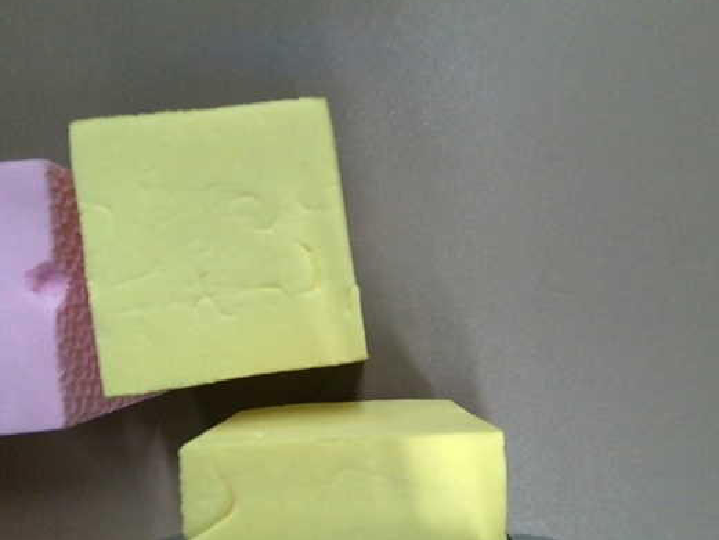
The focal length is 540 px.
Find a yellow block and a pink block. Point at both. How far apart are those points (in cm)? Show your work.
Yellow block: at (339, 517), depth ≈ 10.1 cm
Pink block: at (20, 339), depth ≈ 11.5 cm
Difference in the image plane ≈ 7.8 cm
Depth difference = 11.5 - 10.1 = 1.4 cm
Straight-line distance = √(difference in the image plane² + depth difference²) = √(7.8² + 1.4²) = 7.9 cm
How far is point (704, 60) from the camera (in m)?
0.188
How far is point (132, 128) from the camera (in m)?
0.116
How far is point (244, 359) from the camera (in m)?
0.115
